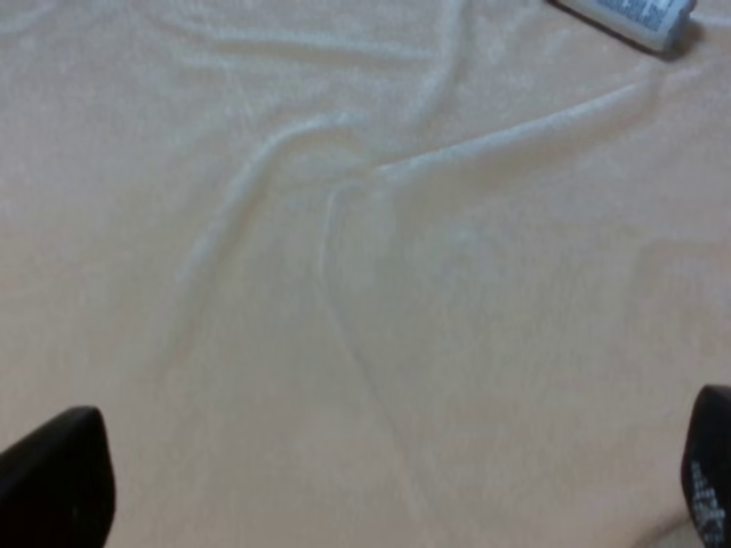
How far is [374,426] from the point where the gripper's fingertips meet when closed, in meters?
0.230

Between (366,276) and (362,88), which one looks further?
(362,88)

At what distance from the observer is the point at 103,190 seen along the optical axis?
0.405m

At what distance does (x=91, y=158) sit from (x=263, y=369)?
0.557 ft

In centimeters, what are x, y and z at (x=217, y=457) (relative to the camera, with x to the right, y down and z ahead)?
(-7.4, 8.6, 33.4)

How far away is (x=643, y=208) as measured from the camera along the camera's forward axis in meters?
0.439

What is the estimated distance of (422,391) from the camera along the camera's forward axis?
1.187 feet

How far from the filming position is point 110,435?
1.092 ft

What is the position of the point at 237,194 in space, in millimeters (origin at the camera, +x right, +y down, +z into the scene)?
(-81, -50, 419)

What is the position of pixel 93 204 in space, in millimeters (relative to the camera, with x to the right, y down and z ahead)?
(-159, -42, 398)

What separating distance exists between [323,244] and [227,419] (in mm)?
120

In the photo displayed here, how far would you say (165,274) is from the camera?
1.258 ft

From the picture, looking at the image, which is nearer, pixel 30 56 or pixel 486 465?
pixel 486 465

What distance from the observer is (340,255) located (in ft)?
1.345

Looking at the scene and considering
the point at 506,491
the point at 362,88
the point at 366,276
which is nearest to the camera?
the point at 506,491

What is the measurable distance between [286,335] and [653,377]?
7.80 inches

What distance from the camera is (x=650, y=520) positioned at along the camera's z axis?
10.7 centimetres

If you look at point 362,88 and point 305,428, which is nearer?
point 305,428

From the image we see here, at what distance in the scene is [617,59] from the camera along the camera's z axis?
502mm

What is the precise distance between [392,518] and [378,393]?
0.064m

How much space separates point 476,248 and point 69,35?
302 millimetres

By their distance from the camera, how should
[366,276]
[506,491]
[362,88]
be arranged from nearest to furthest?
1. [506,491]
2. [366,276]
3. [362,88]

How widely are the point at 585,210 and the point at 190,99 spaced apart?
264 millimetres

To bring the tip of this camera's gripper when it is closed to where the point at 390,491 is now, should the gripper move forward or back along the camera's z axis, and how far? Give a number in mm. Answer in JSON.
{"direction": "forward", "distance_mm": 206}

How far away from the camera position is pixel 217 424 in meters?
0.343

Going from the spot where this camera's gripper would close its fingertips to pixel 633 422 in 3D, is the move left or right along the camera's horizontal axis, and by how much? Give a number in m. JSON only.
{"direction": "right", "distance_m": 0.038}

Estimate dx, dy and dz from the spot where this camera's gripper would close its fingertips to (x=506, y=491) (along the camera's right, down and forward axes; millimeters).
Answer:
(61, 72, 208)
